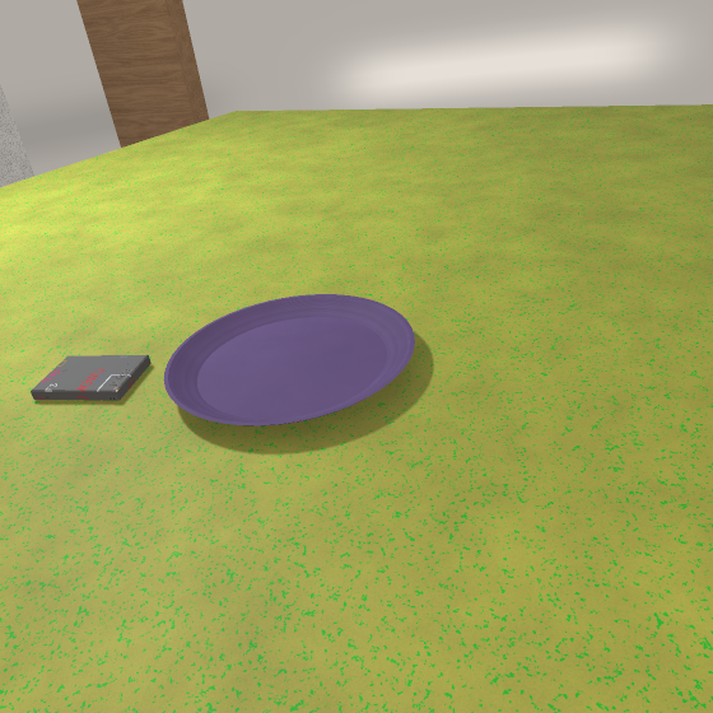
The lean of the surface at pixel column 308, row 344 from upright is 90 deg.
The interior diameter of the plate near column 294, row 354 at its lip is 15.5 centimeters.
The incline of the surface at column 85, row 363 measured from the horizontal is 0 deg.
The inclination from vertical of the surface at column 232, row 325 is 59 deg.
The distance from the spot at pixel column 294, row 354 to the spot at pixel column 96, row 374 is 13.1 centimeters.
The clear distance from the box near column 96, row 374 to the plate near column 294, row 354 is 2.4 centimeters.
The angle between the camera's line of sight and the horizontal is 31 deg.
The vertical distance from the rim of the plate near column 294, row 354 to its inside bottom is 1.0 centimeters.
